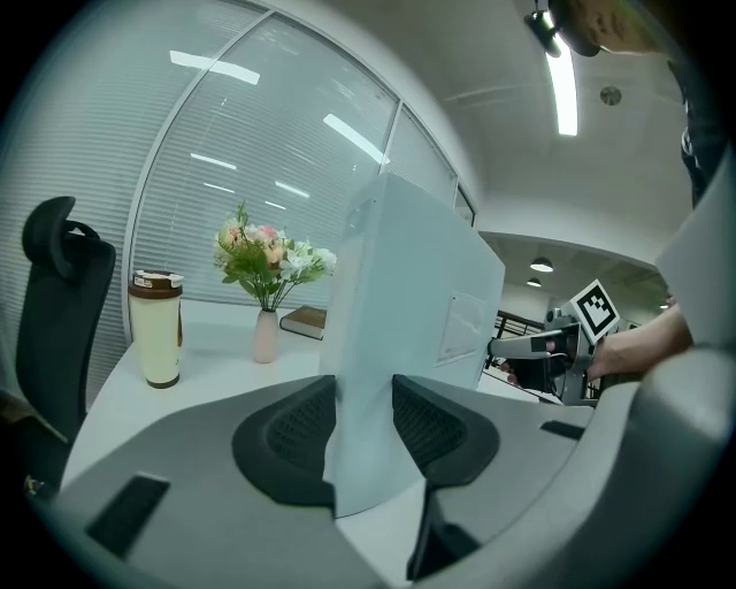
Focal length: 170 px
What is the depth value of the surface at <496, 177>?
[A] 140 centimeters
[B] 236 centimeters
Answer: B
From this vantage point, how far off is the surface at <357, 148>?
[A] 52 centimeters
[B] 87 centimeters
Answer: B
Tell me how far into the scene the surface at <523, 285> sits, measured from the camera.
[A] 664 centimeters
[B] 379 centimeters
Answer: B
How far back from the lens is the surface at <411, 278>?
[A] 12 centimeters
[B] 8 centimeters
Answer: A
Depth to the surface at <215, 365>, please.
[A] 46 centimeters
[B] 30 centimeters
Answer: B
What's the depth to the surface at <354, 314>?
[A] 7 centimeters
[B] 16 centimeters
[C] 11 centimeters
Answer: C
